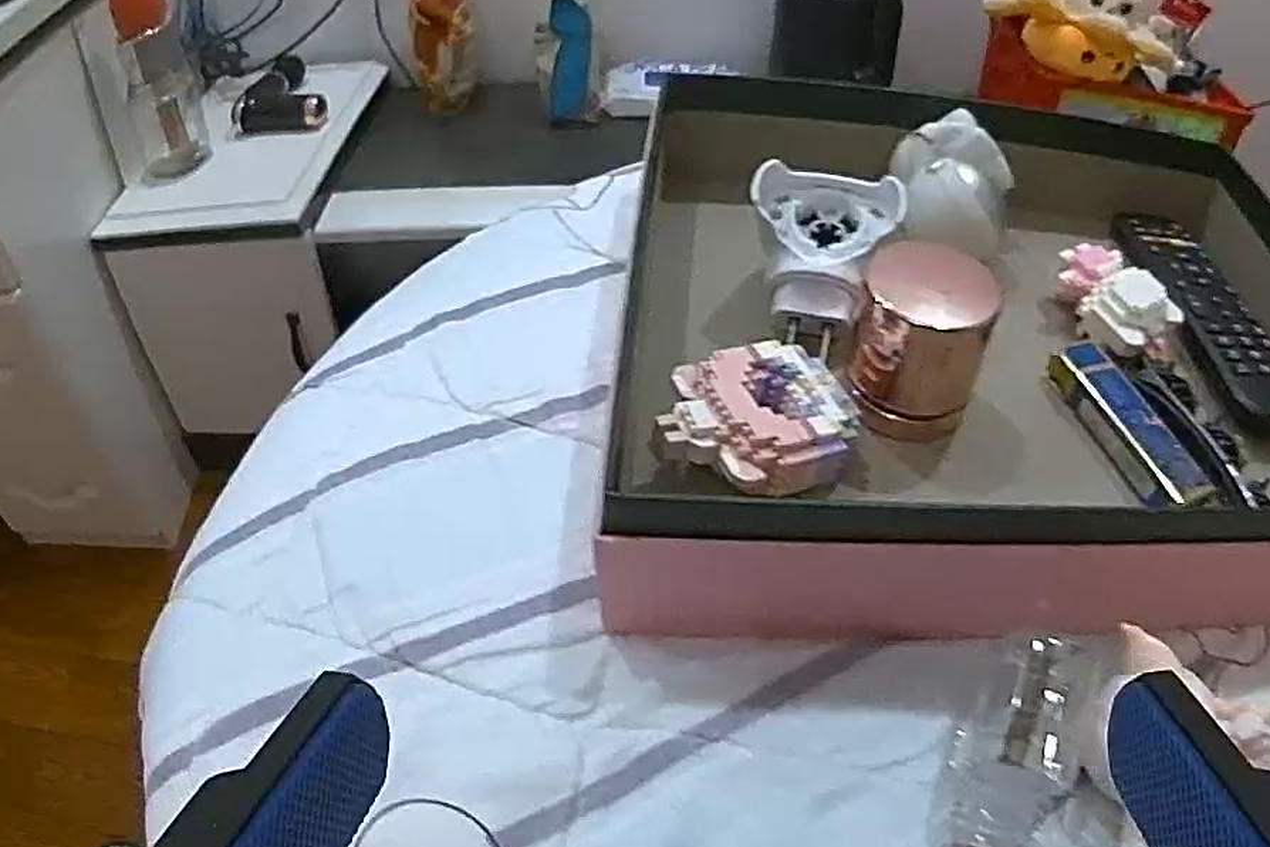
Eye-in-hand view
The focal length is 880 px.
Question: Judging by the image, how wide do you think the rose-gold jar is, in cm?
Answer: 4.1 cm

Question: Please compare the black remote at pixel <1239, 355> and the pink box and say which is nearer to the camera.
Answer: The pink box

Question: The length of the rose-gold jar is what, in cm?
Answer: 6.5 cm

